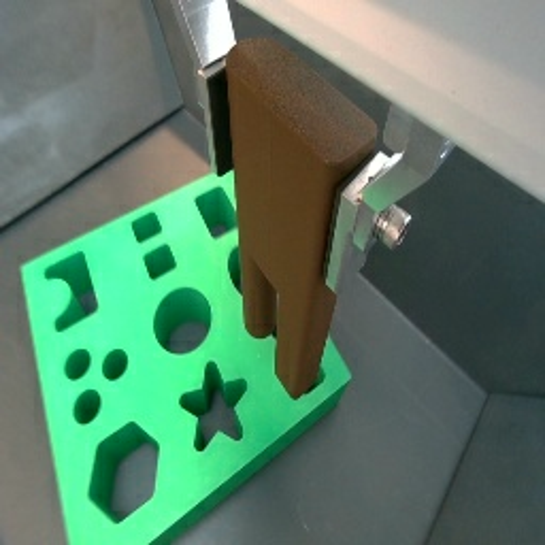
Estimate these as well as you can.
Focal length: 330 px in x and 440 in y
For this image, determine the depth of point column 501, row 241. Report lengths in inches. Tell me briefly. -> Estimated at 11.3 inches.
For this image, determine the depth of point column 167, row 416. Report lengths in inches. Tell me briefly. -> Estimated at 10.5 inches.
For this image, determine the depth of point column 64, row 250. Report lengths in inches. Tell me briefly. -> Estimated at 13.0 inches.
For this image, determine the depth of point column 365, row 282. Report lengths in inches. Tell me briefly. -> Estimated at 15.5 inches.
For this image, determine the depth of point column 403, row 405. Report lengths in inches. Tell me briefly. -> Estimated at 13.1 inches.
